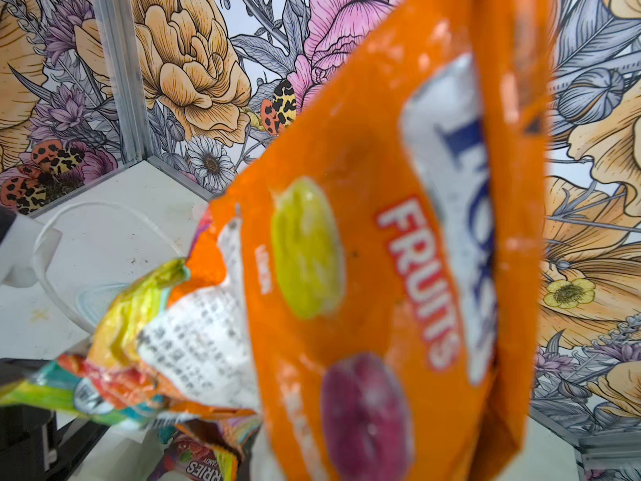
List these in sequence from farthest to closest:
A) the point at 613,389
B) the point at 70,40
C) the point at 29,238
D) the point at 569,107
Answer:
the point at 613,389 > the point at 70,40 > the point at 569,107 > the point at 29,238

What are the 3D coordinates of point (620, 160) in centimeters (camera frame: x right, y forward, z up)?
(34.1, 32.7, 8.4)

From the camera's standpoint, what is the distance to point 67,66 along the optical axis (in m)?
0.453

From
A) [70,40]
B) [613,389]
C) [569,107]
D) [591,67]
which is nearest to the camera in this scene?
[591,67]

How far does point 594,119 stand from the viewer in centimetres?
31.8

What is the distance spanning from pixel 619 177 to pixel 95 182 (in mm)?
893

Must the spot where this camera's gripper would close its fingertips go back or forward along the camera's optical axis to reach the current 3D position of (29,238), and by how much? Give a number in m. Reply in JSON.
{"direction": "forward", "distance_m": 0.040}

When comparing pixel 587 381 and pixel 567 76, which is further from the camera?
pixel 587 381

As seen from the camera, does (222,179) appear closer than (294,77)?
No

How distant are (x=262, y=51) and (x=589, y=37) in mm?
388

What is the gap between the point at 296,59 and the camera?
1.341 ft

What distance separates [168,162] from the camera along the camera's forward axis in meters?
0.658

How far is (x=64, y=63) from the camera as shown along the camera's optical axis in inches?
17.60

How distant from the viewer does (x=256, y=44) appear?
419 mm

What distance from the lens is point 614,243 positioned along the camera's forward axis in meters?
0.372

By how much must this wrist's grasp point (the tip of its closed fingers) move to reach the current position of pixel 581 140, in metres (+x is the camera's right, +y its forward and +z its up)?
(0.306, 0.239, 0.163)

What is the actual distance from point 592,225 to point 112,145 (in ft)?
2.864

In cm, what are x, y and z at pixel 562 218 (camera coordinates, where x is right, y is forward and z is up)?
(32.6, 38.0, 2.7)

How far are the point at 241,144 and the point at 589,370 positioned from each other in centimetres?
75.5

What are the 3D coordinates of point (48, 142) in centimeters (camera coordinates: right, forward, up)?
(-49.4, 47.7, 16.6)

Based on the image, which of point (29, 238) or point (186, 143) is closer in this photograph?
point (29, 238)

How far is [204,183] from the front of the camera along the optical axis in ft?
2.125

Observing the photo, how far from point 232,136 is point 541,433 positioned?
84.5 cm

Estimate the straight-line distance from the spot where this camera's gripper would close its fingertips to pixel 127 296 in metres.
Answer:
0.067

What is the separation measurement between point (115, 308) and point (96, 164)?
69.0cm

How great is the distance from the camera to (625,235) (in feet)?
1.185

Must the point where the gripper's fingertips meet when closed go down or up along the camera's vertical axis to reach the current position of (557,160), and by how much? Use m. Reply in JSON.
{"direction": "up", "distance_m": 0.146}
